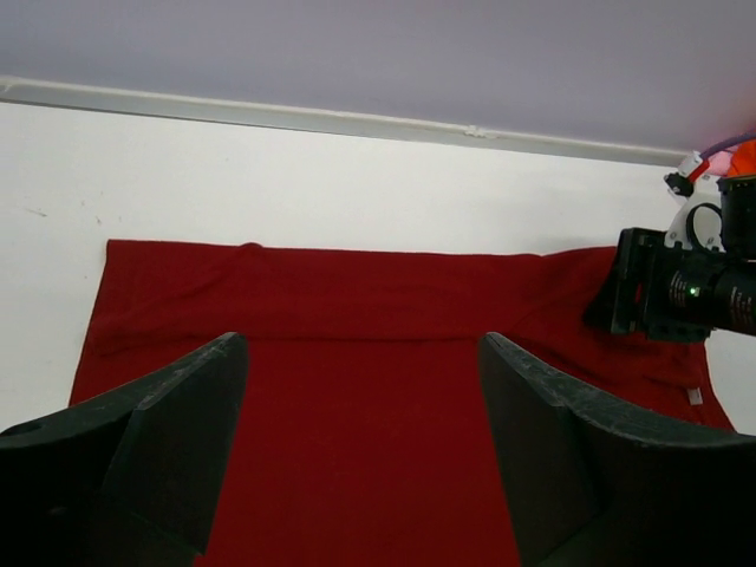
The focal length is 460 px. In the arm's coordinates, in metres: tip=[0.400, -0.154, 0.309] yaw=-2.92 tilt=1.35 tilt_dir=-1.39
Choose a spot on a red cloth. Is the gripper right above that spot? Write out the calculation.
Red cloth: pixel (363, 463)
Where the gripper would land: (314, 452)
Error right in the image ≈ 0.043 m
Error up in the image ≈ -0.009 m
Image right, in the arm's axes = (cos(yaw), sin(yaw)) = (cos(-2.92), sin(-2.92)) = (-0.976, -0.220)
Image up, in the arm's axes = (-sin(yaw), cos(yaw)) = (0.220, -0.976)
Move = error right · image right + error up · image up = 0.043 · (-0.976, -0.220) + (-0.009) · (0.220, -0.976) = (-0.044, -0.001) m
Goal = tip + move = (0.400, -0.154) + (-0.044, -0.001) = (0.356, -0.155) m
Length of the move = √((-0.044)² + (-0.001)²) = 0.044 m
Lined up (within 0.02 m)? 0.044 ≥ 0.02, so no
